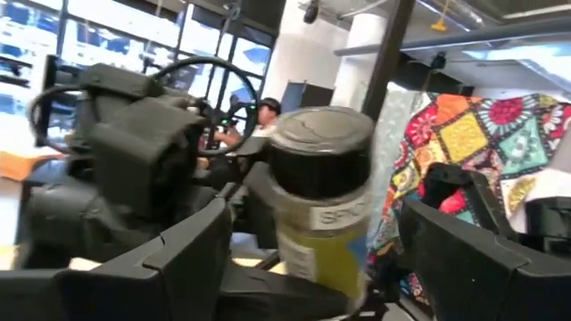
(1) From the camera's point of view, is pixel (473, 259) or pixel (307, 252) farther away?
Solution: Pixel (307, 252).
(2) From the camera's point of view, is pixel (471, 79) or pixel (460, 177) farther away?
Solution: Pixel (471, 79).
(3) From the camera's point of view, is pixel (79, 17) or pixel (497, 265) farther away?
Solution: Pixel (79, 17).
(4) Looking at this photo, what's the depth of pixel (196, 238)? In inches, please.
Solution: Roughly 2.9 in.
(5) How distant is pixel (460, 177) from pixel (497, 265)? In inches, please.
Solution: Roughly 22.0 in.
